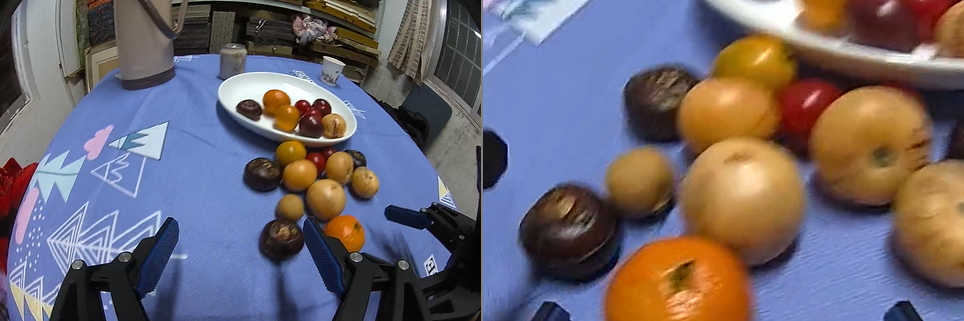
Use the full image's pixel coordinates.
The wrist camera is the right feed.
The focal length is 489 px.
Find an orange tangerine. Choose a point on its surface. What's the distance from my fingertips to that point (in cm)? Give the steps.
Where the fingertips would meet: at (728, 318), depth ≈ 12.9 cm
Orange tangerine: at (679, 309), depth ≈ 12.9 cm
Ahead = object depth - fingertip depth = 12.9 - 12.9 = 0.0 cm
Right of the fingertips ≈ -1.3 cm
Down from the fingertips ≈ -0.2 cm
Total distance = √(ahead² + right² + down²) = √(0.0² + (-1.3)² + (-0.2)²) = 1.3 cm
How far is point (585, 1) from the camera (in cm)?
34.0
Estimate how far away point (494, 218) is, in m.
0.207
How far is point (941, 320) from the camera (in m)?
0.153
